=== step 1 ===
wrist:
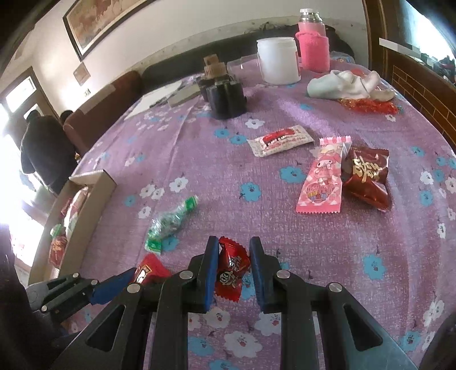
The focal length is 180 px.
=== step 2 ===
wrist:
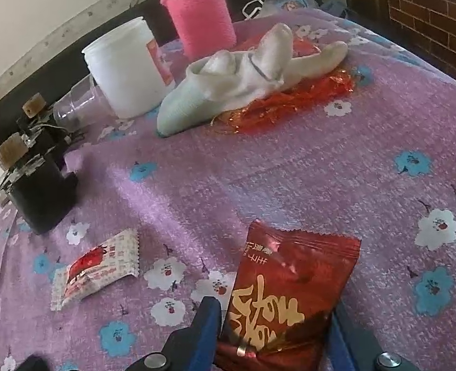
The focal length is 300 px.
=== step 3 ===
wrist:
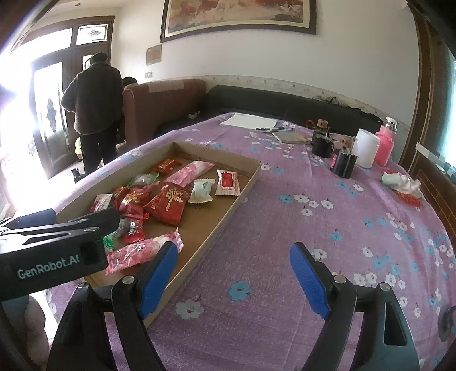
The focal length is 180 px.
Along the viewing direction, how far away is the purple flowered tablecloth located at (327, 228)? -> Measured from the camera, the purple flowered tablecloth located at (327, 228) is 9.1 in away.
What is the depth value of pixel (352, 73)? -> The range from the camera to pixel (352, 73) is 42.0 in.
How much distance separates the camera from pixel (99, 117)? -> The distance from the camera to pixel (99, 117) comes out to 38.1 in.
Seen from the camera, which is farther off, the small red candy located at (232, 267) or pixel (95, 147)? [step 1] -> Out of the small red candy located at (232, 267) and pixel (95, 147), the one further from the camera is pixel (95, 147).
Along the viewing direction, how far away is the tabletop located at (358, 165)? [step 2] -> The tabletop located at (358, 165) has a depth from the camera of 6.6 in.
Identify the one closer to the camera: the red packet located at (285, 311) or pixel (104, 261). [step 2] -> For the red packet located at (285, 311) versus pixel (104, 261), closer to the camera is the red packet located at (285, 311).
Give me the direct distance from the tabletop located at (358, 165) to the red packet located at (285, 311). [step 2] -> The actual distance between the tabletop located at (358, 165) and the red packet located at (285, 311) is close to 4.1 in.
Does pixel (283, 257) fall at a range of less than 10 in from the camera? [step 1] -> Yes
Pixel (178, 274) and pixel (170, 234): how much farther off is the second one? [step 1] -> Along the optical axis, pixel (170, 234) is offset behind pixel (178, 274) by 3.3 in.
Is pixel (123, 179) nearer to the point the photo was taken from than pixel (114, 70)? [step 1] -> Yes
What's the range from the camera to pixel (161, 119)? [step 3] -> The camera sees pixel (161, 119) at a depth of 52.8 in.
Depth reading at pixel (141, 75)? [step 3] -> Seen from the camera, pixel (141, 75) lies at a depth of 76.6 in.
